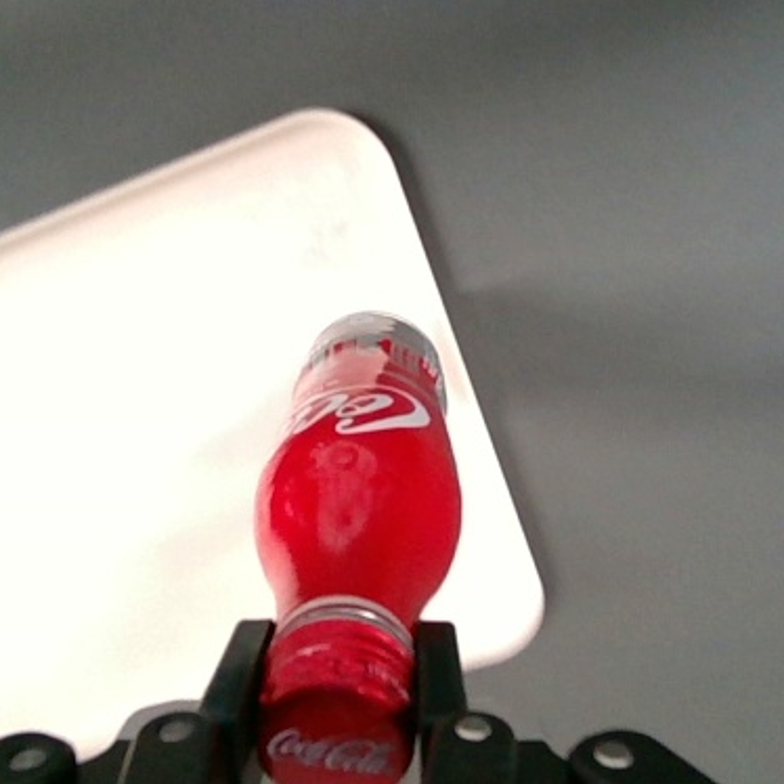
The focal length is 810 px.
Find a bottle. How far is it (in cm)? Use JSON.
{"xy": [359, 485], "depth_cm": 16.7}
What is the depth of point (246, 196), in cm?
35.3
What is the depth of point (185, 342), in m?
0.371
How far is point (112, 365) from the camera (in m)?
0.377
